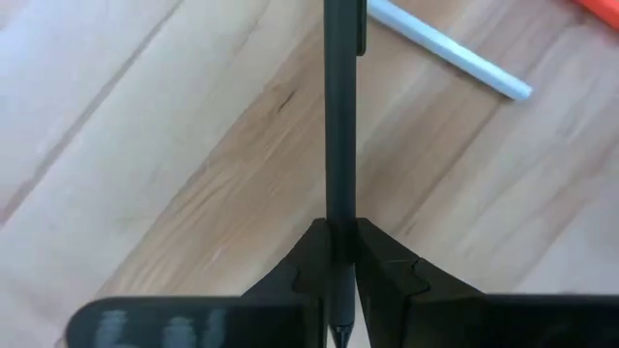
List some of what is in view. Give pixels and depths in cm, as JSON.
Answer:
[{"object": "black pen", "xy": [340, 106], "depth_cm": 9.6}]

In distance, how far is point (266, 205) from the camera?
124 mm

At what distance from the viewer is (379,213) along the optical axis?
126 millimetres

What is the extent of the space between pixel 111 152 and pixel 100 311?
104 millimetres

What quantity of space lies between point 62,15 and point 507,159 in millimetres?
182

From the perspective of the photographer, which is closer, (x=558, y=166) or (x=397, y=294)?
(x=397, y=294)

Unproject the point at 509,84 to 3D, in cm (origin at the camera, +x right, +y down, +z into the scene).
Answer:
(7.8, -3.6, 12.2)

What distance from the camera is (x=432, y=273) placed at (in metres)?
0.066

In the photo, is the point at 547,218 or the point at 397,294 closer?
the point at 397,294

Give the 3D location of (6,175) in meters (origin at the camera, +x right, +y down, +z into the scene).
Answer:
(-0.117, 0.000, 0.120)

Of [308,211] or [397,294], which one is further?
[308,211]

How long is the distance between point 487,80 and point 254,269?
0.119 m

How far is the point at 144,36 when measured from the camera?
0.119 metres

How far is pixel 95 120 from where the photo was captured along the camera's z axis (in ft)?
0.392

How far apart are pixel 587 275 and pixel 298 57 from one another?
0.151 meters

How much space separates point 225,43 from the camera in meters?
0.120

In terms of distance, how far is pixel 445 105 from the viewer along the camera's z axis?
12.5cm

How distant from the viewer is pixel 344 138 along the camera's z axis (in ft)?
0.324
